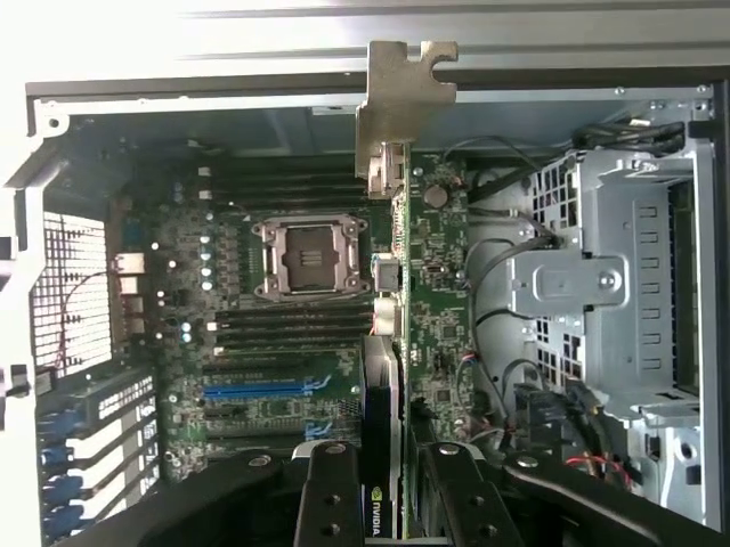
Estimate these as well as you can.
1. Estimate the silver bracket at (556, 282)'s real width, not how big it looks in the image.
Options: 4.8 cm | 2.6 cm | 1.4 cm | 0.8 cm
4.8 cm
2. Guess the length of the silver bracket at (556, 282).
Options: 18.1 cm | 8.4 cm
8.4 cm
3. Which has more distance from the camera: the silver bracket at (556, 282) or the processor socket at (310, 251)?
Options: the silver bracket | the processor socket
the processor socket
